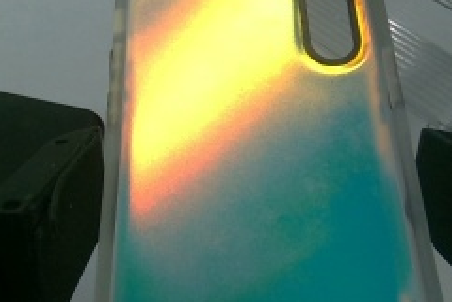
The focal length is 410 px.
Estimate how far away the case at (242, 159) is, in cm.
8.7
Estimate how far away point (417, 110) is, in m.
0.281
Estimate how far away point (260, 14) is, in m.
0.101
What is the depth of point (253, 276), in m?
0.080
